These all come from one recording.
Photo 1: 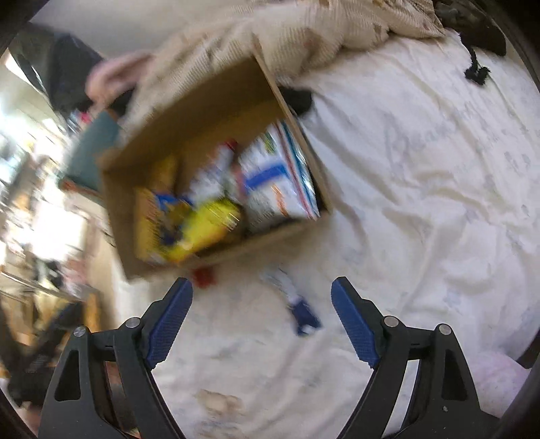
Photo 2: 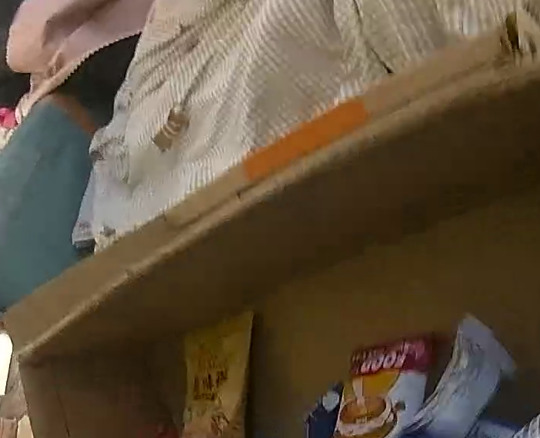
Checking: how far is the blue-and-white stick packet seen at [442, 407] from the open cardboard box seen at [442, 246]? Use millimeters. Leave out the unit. 78
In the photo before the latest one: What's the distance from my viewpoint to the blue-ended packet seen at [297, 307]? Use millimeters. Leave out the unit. 200
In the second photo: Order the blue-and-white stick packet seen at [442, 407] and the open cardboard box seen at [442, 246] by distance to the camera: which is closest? blue-and-white stick packet
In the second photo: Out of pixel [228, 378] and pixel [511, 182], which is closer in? pixel [511, 182]
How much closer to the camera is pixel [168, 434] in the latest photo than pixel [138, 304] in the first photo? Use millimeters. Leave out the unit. 48
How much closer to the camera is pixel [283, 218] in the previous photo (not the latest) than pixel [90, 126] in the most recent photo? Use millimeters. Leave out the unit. 663
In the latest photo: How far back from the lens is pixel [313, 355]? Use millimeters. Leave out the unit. 234
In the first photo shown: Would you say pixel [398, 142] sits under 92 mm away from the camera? no
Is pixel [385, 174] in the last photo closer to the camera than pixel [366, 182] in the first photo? yes
